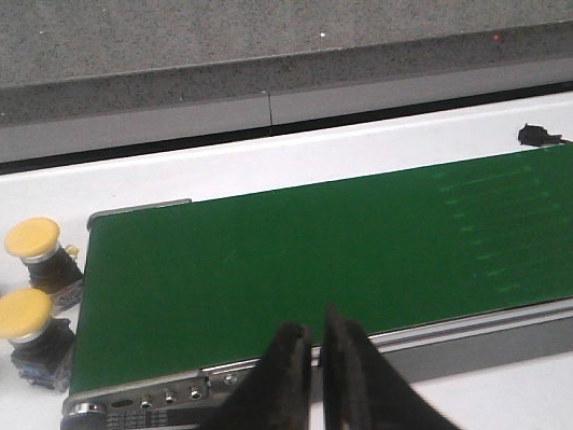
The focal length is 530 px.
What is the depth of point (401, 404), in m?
0.08
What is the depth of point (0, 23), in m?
0.58
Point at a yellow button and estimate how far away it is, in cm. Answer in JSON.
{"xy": [32, 237], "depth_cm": 39.3}
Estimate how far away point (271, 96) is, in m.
0.56
